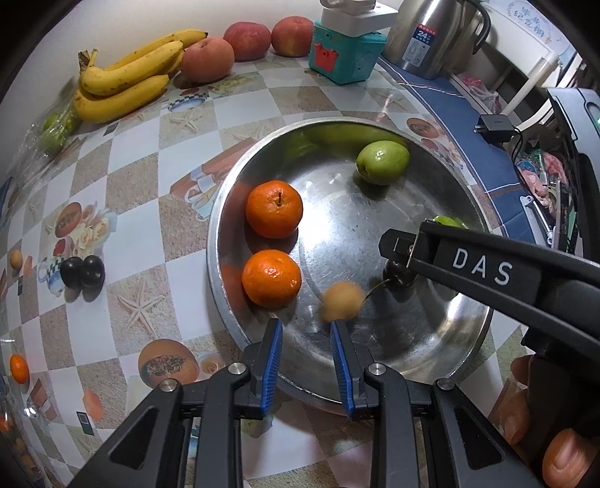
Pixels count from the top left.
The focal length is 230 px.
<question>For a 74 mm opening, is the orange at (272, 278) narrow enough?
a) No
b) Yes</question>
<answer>b)</answer>
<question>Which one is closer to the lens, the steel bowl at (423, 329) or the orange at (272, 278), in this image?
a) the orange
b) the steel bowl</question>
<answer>a)</answer>
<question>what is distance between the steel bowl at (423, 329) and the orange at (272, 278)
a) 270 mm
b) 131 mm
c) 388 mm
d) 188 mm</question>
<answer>b)</answer>
